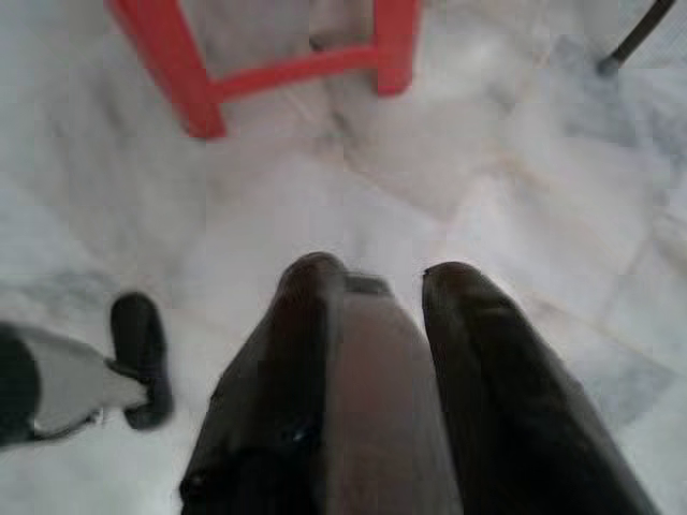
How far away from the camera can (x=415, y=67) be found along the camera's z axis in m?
0.652

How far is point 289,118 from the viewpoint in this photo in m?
0.642

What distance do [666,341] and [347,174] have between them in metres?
0.546

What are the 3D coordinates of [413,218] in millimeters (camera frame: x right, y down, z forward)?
(103, -52, 644)

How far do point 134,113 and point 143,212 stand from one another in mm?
150

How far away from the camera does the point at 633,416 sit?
651 millimetres

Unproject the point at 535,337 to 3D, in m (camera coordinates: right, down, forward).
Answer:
(0.029, 0.013, 0.067)

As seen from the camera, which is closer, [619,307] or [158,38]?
[158,38]

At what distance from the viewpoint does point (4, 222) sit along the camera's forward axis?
2.073 feet

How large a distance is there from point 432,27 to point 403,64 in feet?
0.487

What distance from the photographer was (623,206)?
660 millimetres

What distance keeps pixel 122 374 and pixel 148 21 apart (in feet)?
1.291

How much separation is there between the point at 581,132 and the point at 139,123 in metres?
0.669

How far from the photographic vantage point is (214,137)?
63.4cm

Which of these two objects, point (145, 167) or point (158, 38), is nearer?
point (158, 38)

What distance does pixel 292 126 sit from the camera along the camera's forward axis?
642 mm

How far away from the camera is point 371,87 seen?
2.120 feet

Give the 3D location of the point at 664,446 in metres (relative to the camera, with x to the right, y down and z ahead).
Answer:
(0.481, 0.291, 0.650)

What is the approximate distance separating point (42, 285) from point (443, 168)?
618 mm

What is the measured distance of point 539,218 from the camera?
65.2cm

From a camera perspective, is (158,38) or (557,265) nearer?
(158,38)
